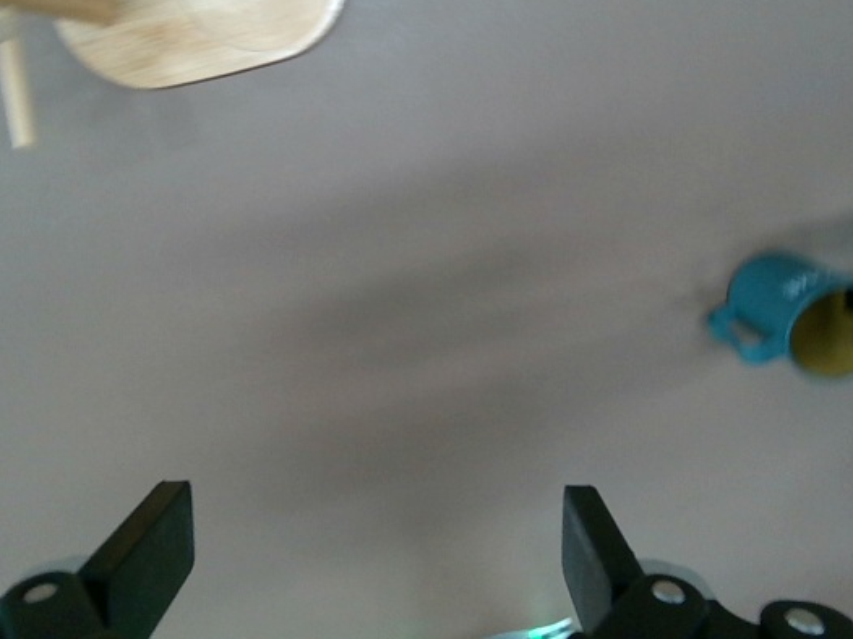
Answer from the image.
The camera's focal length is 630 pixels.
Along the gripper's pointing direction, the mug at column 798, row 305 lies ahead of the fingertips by 0.29 m.
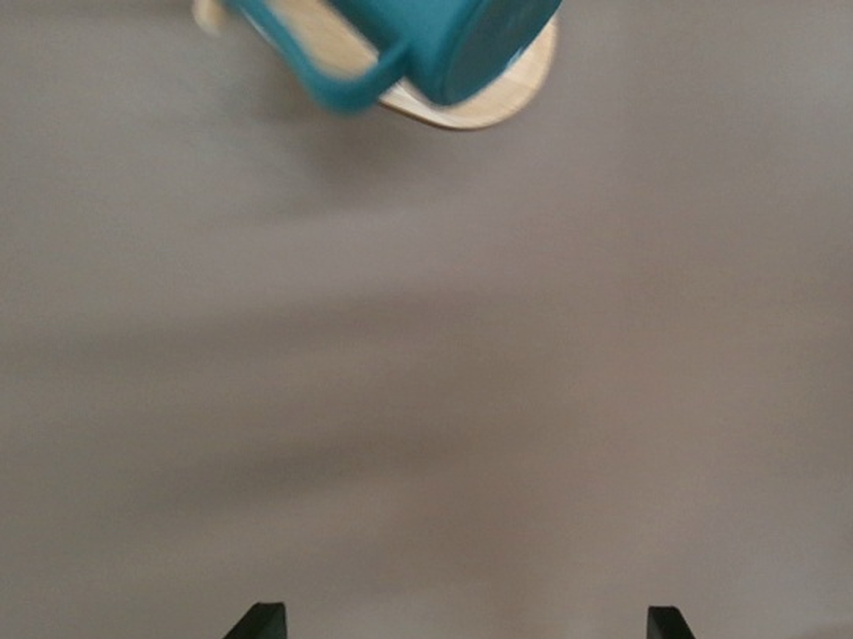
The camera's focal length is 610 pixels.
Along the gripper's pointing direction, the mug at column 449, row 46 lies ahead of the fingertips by 0.11 m.
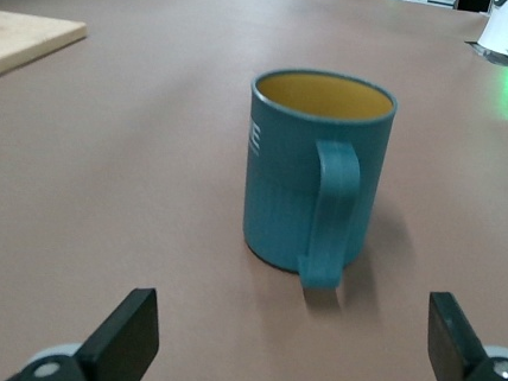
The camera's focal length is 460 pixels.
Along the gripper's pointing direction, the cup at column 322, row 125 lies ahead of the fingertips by 0.06 m.
